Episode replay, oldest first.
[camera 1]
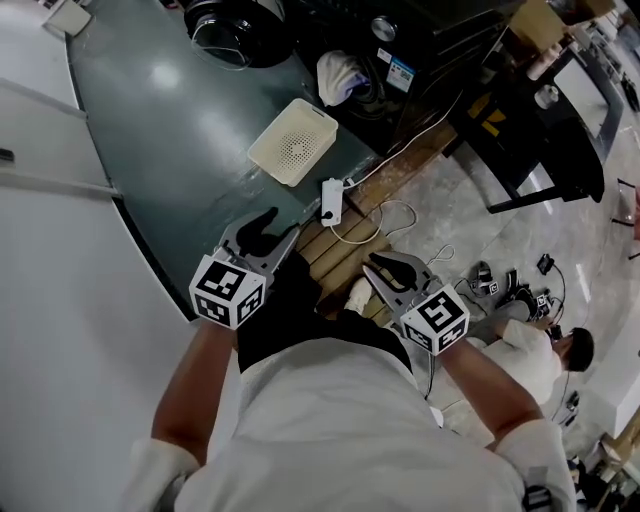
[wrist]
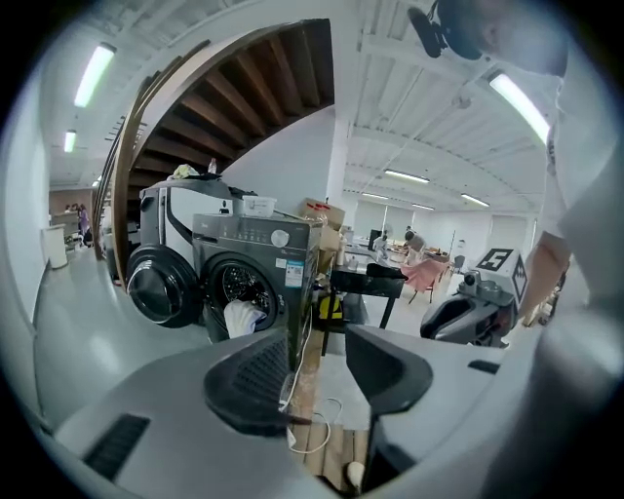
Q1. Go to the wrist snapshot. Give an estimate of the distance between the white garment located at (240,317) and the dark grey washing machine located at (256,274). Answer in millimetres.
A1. distance from the white garment located at (240,317) to the dark grey washing machine located at (256,274) is roughly 290 mm

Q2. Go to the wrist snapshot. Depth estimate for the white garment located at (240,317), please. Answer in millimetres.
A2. From where the picture was taken, the white garment located at (240,317) is about 668 mm away.

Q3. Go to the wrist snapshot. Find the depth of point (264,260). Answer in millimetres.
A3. Point (264,260) lies at roughly 553 mm from the camera.

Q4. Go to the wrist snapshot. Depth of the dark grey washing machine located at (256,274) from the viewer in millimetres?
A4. From where the picture was taken, the dark grey washing machine located at (256,274) is about 583 mm away.

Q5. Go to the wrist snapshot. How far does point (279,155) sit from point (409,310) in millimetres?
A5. Measured in 3D, the distance from point (409,310) to point (279,155) is 2902 mm.

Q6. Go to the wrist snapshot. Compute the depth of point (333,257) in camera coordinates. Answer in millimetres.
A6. The estimated depth of point (333,257) from the camera is 1113 mm.

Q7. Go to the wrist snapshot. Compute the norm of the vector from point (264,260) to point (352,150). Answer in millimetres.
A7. A string stretched from point (264,260) to point (352,150) would measure 3241 mm.

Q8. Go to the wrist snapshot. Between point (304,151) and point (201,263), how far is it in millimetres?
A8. The distance separating point (201,263) and point (304,151) is roughly 1796 mm.

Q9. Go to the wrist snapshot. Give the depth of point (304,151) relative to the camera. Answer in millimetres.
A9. Relative to the camera, point (304,151) sits at a depth of 1695 mm.

